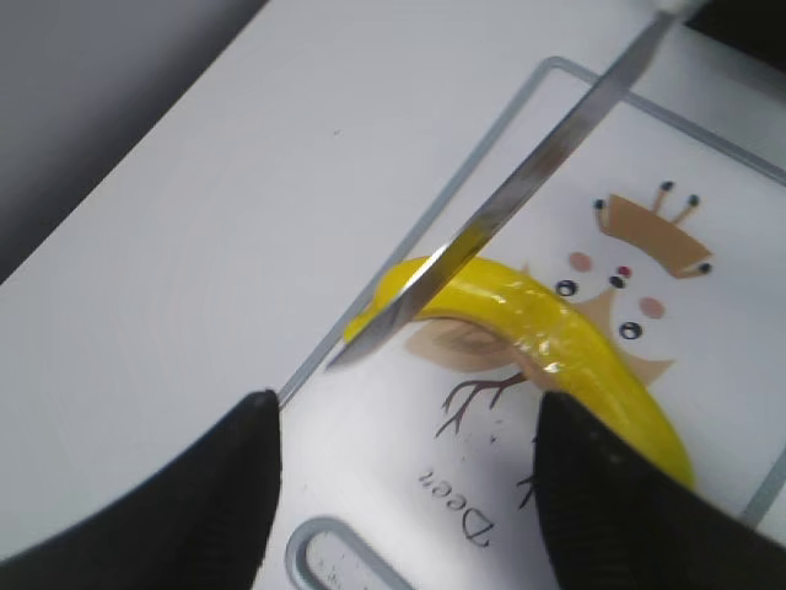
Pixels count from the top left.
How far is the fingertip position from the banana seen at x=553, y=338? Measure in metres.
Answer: 0.191
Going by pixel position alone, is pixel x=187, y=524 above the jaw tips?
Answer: Nope.
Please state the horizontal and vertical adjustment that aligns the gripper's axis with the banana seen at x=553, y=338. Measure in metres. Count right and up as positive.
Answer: [0.073, -0.059]
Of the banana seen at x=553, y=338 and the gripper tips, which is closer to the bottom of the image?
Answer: The gripper tips.
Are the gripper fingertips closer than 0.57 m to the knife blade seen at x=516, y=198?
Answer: Yep.
